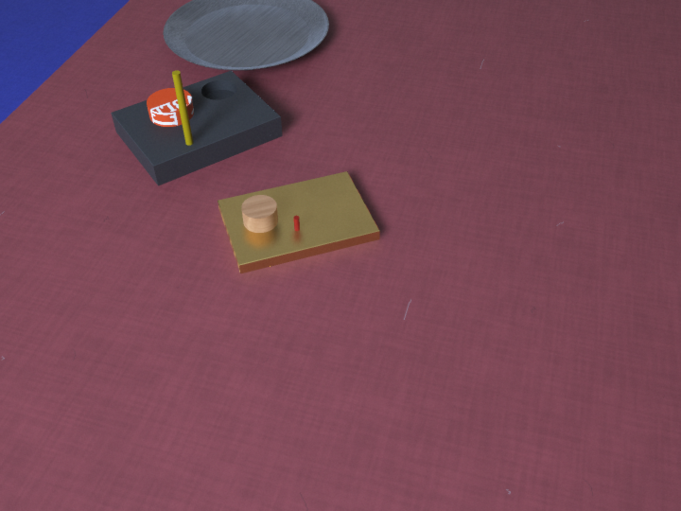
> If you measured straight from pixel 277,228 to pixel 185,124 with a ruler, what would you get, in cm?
12 cm.
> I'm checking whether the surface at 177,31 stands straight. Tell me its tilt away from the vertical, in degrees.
66°.
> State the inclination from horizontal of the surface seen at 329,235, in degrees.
0°.
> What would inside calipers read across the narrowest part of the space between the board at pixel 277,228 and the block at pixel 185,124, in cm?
5 cm.
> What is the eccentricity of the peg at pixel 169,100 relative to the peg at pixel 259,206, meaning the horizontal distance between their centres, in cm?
15 cm.
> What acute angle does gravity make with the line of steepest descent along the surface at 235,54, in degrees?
90°.
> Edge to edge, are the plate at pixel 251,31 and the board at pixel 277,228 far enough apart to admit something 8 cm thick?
Yes.
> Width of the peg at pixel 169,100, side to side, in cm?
4 cm.
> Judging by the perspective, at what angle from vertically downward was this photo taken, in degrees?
44°.
